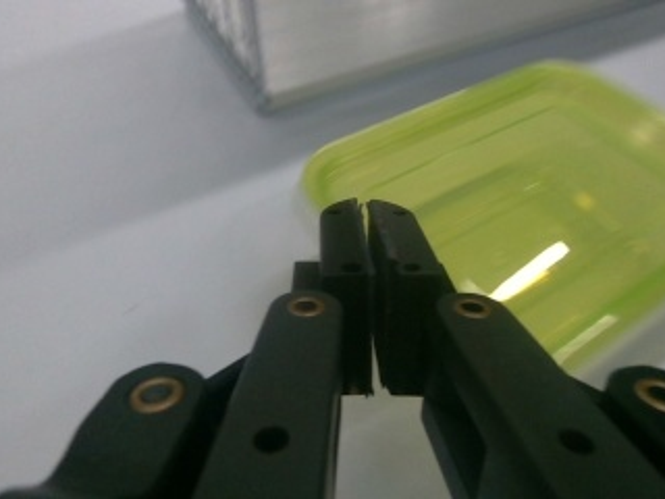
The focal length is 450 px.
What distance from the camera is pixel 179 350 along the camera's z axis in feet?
0.576

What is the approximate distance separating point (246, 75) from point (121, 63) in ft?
0.304

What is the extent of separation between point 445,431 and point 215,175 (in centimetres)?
19.2

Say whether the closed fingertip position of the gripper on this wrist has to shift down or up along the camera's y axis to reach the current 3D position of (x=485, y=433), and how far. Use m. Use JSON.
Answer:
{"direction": "down", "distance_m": 0.022}

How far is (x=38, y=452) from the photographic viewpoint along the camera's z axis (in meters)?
0.152

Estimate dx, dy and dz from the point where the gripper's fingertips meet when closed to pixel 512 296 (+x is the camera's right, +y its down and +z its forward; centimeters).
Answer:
(6.7, 1.8, 8.1)

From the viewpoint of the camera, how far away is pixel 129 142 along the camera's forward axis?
251 millimetres

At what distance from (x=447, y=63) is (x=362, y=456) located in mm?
253

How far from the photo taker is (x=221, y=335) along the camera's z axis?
0.179 m

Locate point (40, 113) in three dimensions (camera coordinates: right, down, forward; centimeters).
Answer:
(-17.4, -8.1, 26.7)

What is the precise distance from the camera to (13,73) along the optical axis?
0.292 m

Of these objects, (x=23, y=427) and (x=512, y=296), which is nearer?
(x=23, y=427)

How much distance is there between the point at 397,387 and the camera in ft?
0.286

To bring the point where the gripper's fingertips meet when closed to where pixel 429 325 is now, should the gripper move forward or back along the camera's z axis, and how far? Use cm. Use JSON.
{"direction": "back", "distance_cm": 3.1}

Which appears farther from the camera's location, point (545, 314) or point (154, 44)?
point (154, 44)

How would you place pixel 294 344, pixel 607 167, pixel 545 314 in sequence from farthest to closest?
pixel 607 167 > pixel 545 314 > pixel 294 344

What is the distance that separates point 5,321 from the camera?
183 millimetres

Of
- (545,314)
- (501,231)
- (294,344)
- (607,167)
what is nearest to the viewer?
(294,344)

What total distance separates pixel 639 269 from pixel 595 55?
0.610 ft

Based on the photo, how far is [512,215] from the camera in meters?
0.220

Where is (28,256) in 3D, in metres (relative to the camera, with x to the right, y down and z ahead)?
(-0.138, 0.003, 0.203)

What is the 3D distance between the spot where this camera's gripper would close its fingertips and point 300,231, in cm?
10.5

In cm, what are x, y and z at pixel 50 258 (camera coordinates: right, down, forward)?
(-12.7, 0.4, 20.2)

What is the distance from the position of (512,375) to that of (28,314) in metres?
0.194

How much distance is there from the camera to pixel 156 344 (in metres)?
0.177

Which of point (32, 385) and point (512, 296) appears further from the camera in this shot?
point (512, 296)

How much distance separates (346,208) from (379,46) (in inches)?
7.80
